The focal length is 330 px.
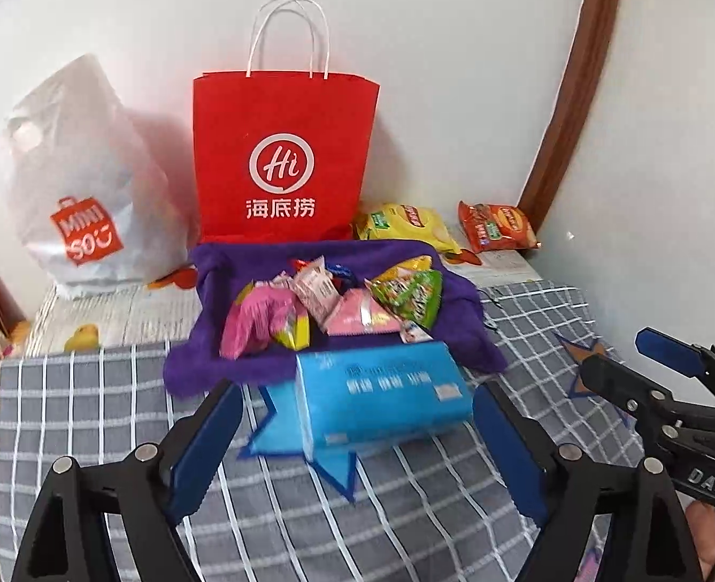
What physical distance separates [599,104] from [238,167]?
71.0 centimetres

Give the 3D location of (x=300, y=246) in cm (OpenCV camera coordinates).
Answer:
(-8.3, -6.6, 47.4)

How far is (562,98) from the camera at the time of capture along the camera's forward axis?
0.520 m

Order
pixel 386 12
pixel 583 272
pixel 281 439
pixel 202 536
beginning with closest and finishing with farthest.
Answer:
1. pixel 202 536
2. pixel 281 439
3. pixel 386 12
4. pixel 583 272

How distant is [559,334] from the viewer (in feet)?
1.507

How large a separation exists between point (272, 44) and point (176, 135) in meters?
0.195

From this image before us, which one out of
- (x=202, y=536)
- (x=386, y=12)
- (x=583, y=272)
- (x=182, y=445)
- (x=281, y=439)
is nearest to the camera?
(x=182, y=445)

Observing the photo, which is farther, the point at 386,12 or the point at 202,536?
the point at 386,12

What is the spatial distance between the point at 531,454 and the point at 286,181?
0.417m

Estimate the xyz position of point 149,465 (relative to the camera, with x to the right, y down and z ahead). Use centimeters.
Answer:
(-5.2, 4.4, 6.2)

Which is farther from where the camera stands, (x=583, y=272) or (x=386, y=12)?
(x=583, y=272)

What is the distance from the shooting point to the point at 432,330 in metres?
0.420

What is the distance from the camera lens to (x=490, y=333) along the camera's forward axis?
43.6 cm

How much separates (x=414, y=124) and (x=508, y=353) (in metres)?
0.405

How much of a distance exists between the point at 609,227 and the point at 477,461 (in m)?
0.550

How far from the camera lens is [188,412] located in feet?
0.926

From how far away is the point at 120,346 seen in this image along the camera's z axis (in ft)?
0.996

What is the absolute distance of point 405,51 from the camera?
41.7 cm

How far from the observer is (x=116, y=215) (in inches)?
12.24

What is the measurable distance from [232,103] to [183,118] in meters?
0.135

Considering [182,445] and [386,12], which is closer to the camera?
[182,445]

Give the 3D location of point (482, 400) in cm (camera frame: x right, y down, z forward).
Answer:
(4.4, 3.8, 10.5)

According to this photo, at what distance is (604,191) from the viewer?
1.707 feet
